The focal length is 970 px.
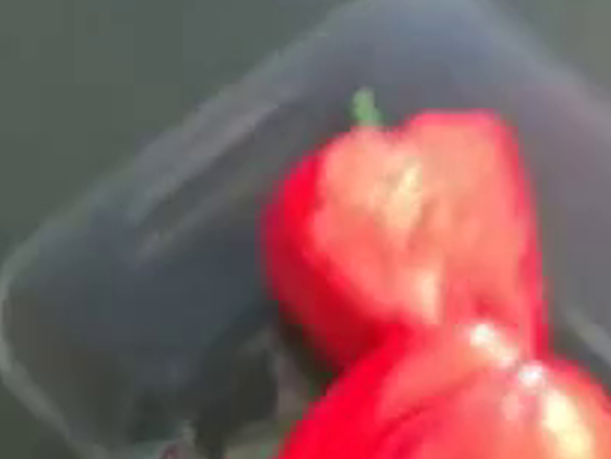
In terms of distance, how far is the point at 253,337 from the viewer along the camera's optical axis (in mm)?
280

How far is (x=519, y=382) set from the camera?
0.171 m

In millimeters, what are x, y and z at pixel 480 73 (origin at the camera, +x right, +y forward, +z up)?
(59, 325, 51)

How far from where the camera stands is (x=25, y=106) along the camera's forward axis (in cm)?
31.7

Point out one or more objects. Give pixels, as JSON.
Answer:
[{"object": "clear basket", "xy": [112, 277]}]

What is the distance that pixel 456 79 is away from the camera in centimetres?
32.3

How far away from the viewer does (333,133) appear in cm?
31.3

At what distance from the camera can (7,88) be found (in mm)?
320

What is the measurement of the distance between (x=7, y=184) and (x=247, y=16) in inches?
3.65

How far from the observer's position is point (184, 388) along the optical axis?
274 mm

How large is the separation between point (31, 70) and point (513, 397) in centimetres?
20.9

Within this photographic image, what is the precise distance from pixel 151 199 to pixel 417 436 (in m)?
0.153

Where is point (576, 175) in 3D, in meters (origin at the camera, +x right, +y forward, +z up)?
(0.087, 0.307, 0.018)

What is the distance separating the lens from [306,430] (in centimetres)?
19.2
